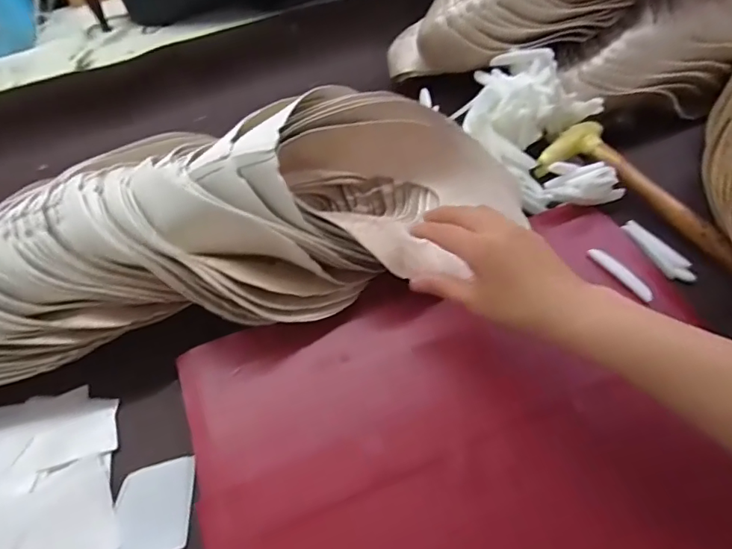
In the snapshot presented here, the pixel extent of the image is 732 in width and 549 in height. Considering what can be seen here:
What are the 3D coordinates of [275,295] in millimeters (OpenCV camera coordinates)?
(-74, 17, 403)

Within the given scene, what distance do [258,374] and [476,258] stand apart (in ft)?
0.666

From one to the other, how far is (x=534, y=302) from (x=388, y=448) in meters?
0.153

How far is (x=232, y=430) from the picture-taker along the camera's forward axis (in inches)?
14.87

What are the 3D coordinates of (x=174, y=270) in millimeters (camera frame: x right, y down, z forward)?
(-150, -3, 384)

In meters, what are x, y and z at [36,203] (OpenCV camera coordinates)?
(-0.272, -0.059, 0.406)

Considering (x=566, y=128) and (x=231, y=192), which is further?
(x=566, y=128)

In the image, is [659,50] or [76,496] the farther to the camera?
[659,50]

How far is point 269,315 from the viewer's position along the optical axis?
40.3cm

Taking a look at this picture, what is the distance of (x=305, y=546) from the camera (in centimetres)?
34.2

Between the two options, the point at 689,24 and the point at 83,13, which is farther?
the point at 83,13

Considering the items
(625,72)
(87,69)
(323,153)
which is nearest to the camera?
(323,153)

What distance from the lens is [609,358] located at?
1.025 feet

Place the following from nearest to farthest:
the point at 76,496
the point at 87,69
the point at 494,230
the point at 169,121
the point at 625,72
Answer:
the point at 494,230 → the point at 76,496 → the point at 625,72 → the point at 87,69 → the point at 169,121

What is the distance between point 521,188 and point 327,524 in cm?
36.6

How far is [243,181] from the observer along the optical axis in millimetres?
395

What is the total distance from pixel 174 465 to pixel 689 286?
474 mm

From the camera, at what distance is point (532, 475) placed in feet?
1.156

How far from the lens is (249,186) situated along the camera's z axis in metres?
0.396

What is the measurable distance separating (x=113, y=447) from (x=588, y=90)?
0.591m

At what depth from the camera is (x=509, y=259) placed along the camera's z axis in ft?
1.103

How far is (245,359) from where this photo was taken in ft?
1.385

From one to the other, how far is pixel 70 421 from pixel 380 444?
0.889 ft
